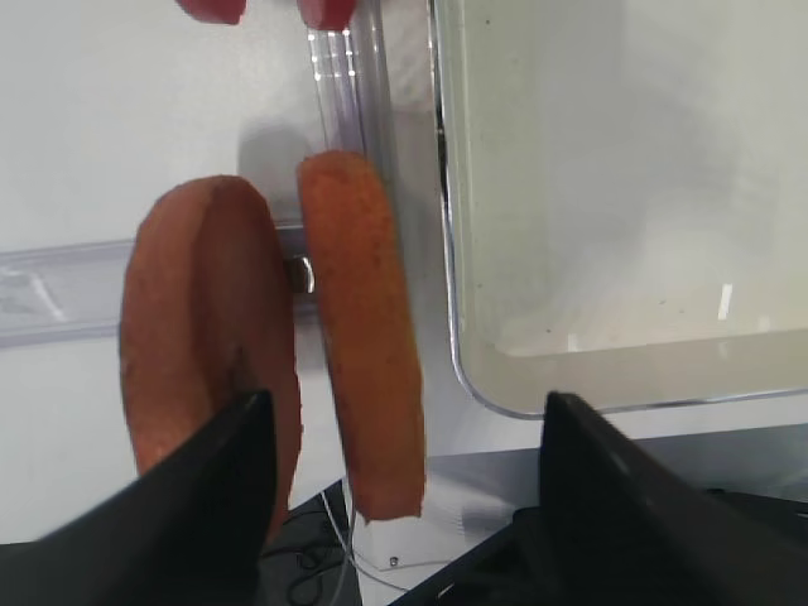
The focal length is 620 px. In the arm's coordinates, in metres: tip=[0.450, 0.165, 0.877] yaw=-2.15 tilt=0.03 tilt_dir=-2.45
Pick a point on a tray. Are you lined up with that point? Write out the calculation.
Tray: pixel (458, 314)
Spot straight below the gripper: (410, 414)
Error right in the picture ≈ 0.021 m
Error up in the picture ≈ -0.019 m, ignoring height (the point only appears above the landing spot because of the viewpoint)
Picture right, in the arm's axes = (cos(yaw), sin(yaw)) = (cos(-2.15), sin(-2.15)) = (-0.547, -0.837)
Picture up, in the arm's axes = (-sin(yaw), cos(yaw)) = (0.837, -0.547)
Move = error right × picture right + error up × picture up = 0.021 × (-0.547, -0.837) + (-0.019) × (0.837, -0.547) = (-0.027, -0.007) m
Goal = tip + move = (0.450, 0.165) + (-0.027, -0.007) = (0.423, 0.158) m
Distance to move = √((-0.027)² + (-0.007)²) = 0.028 m
Lined up (within 0.02 m)? 0.028 ≥ 0.02, so no
